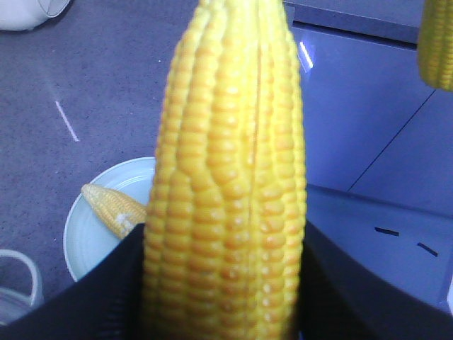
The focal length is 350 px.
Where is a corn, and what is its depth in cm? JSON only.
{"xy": [227, 208], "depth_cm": 8.5}
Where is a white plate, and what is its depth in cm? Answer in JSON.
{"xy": [88, 241], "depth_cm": 43.3}
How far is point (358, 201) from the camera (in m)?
1.442
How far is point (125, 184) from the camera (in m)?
0.472
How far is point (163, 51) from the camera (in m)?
0.650
